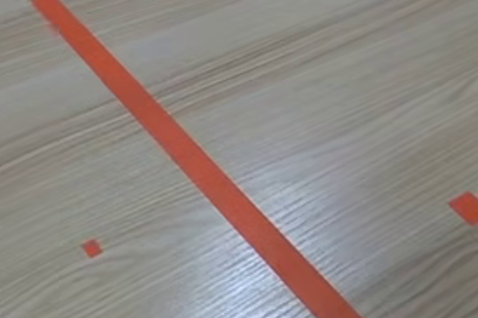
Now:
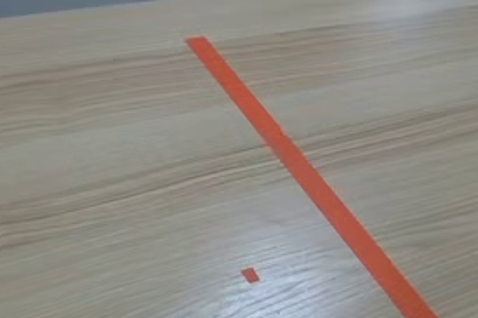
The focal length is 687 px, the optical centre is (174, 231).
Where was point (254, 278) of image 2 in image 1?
[96, 252]
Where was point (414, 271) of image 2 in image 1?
[280, 211]
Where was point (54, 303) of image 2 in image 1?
out of view
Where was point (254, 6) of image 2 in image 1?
out of view
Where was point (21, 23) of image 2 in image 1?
out of view
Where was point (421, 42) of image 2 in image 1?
out of view
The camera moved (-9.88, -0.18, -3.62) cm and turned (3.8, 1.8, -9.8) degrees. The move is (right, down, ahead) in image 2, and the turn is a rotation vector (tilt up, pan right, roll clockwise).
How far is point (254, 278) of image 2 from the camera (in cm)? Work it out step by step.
In image 1: (96, 252)
Lens distortion: small
With the camera's turn undone = (96, 252) rotated by (-3.8, -1.8, 9.8) degrees = (67, 282)
Disparity in x = 67 - 254 = -187 px
Pixels from centre = 67 - 174 = -107 px
Depth = (focal length * move right - pixels from centre * move ahead) / disparity = (687 * (-9.88) - (-107) * (-3.62)) / (-187) = (-6787.56 - 387.34) / (-187) = -7174.9 / (-187) = 38.4 cm
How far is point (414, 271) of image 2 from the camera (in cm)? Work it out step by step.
In image 1: (280, 211)
Lens distortion: small
With the camera's turn undone = (280, 211) rotated by (-3.8, -1.8, 9.8) degrees = (256, 273)
Disparity in x = 256 - 414 = -158 px
Pixels from centre = 256 - 174 = 82 px
Depth = (focal length * move right - pixels from centre * move ahead) / disparity = (687 * (-9.88) - 82 * (-3.62)) / (-158) = (-6787.56 - (-296.84)) / (-158) = -6490.72 / (-158) = 41.1 cm
